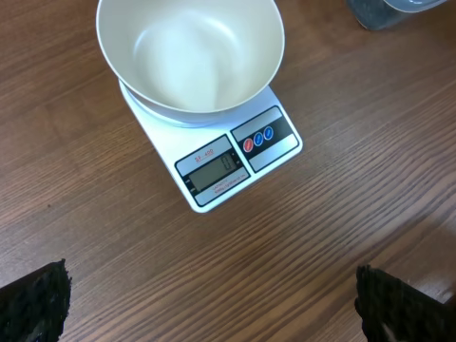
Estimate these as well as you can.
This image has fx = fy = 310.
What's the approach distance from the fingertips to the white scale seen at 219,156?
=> 0.240 meters
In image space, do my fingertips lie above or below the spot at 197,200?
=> below
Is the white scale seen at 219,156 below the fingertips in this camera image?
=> no
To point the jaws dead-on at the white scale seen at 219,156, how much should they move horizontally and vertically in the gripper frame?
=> right by 0.001 meters, down by 0.062 meters
